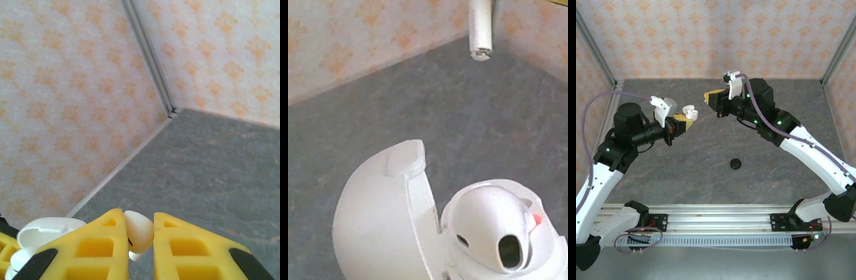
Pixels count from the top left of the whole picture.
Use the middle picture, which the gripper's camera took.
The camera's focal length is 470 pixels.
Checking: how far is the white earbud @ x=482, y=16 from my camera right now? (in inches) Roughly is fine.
approximately 5 inches
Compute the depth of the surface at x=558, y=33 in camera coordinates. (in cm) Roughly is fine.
approximately 87 centimeters
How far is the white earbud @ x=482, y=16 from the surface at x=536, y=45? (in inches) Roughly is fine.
approximately 33 inches
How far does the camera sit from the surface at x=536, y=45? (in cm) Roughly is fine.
approximately 92 centimeters
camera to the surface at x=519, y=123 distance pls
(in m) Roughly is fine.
approximately 0.73 meters
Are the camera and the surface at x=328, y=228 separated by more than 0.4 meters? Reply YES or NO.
YES
